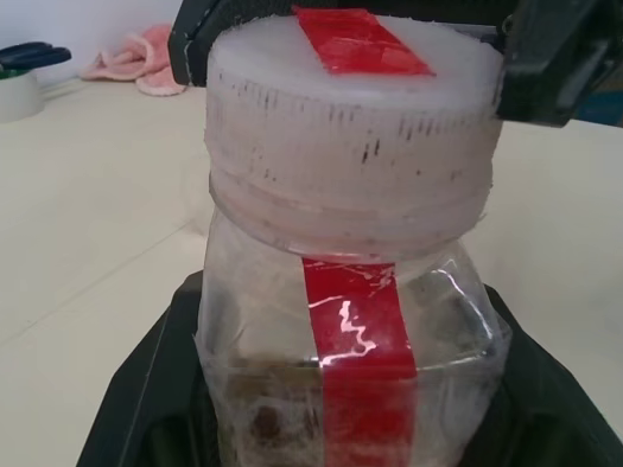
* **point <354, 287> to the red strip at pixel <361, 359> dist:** 0.3 in.
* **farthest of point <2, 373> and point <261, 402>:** Point <2, 373>.
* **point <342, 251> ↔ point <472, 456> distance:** 1.4 in.
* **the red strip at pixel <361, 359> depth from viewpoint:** 2.2 in.
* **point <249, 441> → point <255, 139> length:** 1.6 in.
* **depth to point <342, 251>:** 2.3 in.
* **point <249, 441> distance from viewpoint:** 2.5 in.
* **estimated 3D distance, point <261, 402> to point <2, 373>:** 9.1 in.
